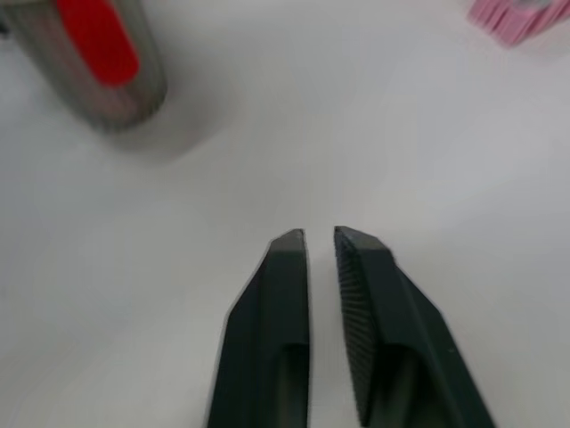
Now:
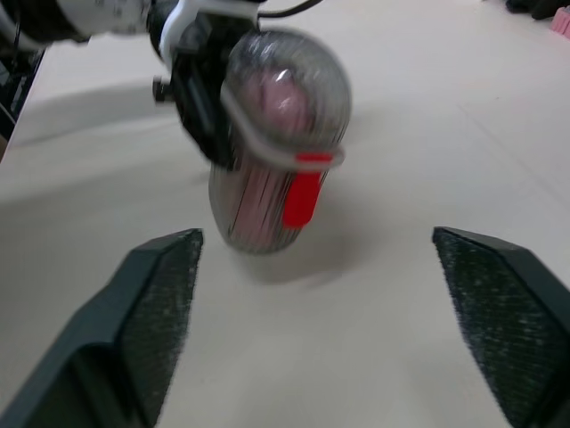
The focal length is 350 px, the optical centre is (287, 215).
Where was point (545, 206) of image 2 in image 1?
[385, 21]
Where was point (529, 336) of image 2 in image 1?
on the gripper
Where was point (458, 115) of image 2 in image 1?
out of view
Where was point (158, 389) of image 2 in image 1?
on the gripper
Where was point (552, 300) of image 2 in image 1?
on the gripper
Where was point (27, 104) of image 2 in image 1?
out of view
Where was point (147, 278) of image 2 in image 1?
on the gripper
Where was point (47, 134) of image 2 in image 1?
out of view
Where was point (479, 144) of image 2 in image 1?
out of view
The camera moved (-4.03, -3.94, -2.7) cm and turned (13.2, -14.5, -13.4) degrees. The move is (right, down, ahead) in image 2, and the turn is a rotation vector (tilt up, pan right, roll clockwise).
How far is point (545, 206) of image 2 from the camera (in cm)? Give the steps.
Same point in image 1: (385, 21)
Lens distortion: small
Corrected for the turn = (385, 21) rotated by (-13.2, 14.5, 13.4) degrees = (512, 137)
Shift in y = 137 - 206 = -69 px
Pixels from centre = 137 - 215 = -78 px
Depth = (focal length · move down - pixels from centre · move ahead) / shift = (350 · (-3.94) - (-78) · (-2.7)) / (-69) = (-1379 - 210.6) / (-69) = -1589.6 / (-69) = 23.0 cm
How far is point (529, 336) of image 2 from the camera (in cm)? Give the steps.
Same point in image 1: it moves with the camera, so can't triangulate
Estimated depth ≈ 6.4 cm
